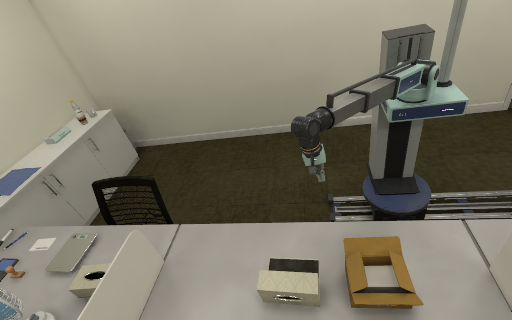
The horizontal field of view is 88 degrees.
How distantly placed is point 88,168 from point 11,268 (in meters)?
1.510

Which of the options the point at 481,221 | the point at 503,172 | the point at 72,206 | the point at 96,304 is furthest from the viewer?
the point at 72,206

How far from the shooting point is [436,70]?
4.070 ft

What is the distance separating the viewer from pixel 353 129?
115.76 inches

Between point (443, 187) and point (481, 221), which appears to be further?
point (443, 187)

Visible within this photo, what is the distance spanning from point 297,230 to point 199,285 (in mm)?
473

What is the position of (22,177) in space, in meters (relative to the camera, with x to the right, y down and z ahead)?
(-1.915, 0.144, 2.170)

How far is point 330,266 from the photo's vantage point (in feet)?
3.366

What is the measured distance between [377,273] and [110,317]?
3.016 ft

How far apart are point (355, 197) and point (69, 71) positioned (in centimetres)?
334.4

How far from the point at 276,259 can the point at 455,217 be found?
149.4 cm

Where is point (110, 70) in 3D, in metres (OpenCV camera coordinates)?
(-1.659, -1.020, 3.017)

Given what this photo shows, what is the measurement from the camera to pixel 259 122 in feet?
10.413

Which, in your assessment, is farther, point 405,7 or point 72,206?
point 72,206

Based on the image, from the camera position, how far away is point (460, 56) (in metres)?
2.412

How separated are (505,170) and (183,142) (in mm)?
3286

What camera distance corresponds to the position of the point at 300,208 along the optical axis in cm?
223.8

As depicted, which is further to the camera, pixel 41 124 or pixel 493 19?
pixel 41 124

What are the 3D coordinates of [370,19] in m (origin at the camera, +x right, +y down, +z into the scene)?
(1.008, -1.236, 2.329)

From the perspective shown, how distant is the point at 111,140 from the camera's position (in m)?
2.967

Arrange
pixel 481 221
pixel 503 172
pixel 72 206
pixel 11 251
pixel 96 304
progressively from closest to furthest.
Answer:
pixel 96 304
pixel 481 221
pixel 11 251
pixel 503 172
pixel 72 206

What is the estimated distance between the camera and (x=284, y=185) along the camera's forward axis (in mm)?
2492

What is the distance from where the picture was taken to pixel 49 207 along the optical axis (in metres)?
2.249
